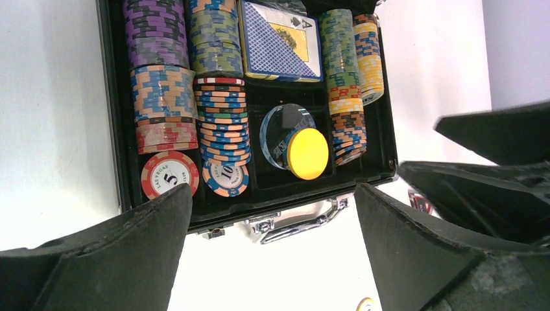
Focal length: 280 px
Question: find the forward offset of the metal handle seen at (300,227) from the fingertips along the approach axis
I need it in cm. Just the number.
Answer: 4.3

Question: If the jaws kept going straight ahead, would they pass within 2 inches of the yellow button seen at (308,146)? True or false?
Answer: False

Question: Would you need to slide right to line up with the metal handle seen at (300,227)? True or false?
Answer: True

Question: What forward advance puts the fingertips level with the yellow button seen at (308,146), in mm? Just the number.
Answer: 97

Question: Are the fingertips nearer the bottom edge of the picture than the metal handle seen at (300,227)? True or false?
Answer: False

